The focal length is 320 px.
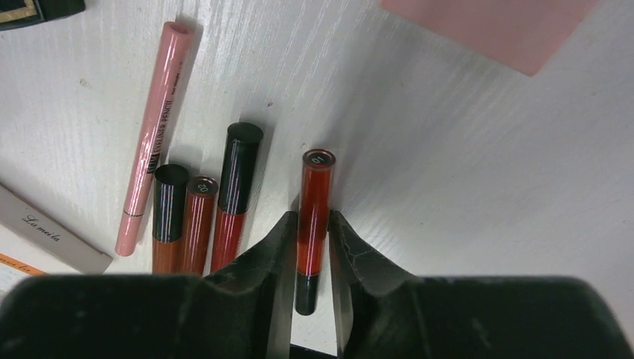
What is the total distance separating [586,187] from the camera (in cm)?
12.9

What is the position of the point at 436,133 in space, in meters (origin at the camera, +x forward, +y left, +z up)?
(0.120, -0.045, 0.018)

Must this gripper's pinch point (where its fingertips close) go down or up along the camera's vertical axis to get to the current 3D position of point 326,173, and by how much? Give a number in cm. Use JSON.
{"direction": "up", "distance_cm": 1.9}

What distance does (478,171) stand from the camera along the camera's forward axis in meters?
0.129

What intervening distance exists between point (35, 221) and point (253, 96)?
0.137m

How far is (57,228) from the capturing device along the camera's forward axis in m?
0.168

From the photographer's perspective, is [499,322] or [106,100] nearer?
[499,322]

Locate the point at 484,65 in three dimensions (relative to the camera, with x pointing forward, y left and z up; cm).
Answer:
(10.4, -5.5, 3.7)

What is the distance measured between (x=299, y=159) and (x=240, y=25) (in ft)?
0.176

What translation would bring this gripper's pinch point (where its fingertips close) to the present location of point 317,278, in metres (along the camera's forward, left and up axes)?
(0.012, -0.003, -0.032)

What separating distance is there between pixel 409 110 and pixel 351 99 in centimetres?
2.1

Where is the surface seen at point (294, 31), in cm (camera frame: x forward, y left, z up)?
(10.3, 0.7, 4.7)

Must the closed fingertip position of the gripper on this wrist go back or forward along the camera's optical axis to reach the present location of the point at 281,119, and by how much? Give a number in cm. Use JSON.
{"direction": "back", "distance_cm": 2.7}

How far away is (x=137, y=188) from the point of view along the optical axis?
139 mm

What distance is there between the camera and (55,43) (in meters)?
0.111

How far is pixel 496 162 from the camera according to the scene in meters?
0.126

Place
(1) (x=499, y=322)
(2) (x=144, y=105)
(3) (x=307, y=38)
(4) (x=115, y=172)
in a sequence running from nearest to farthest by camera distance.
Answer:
1. (1) (x=499, y=322)
2. (3) (x=307, y=38)
3. (2) (x=144, y=105)
4. (4) (x=115, y=172)

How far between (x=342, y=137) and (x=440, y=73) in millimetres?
41

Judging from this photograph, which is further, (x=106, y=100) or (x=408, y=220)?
(x=408, y=220)

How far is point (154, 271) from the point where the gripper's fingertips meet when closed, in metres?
0.094

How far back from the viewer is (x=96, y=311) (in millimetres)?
32

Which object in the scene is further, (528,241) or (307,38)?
(528,241)

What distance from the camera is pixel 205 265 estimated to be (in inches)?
6.78

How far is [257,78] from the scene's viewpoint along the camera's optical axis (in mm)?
113

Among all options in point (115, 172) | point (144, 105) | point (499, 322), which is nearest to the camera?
point (499, 322)

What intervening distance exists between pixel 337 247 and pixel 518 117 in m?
0.080

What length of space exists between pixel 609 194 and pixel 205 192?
0.167 metres
